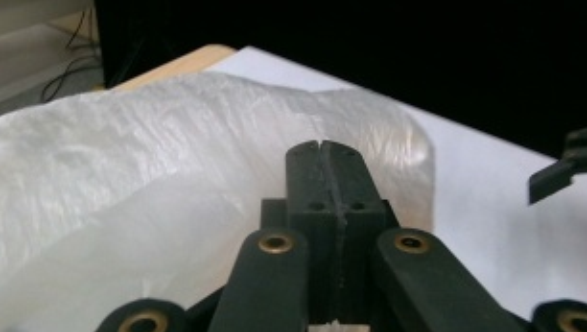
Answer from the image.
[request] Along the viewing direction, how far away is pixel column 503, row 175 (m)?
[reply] 0.455 m
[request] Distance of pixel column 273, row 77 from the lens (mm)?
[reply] 530 mm
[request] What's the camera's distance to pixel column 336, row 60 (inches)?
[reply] 38.2 in
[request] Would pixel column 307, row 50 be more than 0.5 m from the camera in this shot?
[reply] yes
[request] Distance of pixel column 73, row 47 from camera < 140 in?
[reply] yes
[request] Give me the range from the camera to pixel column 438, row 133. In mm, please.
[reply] 497 mm
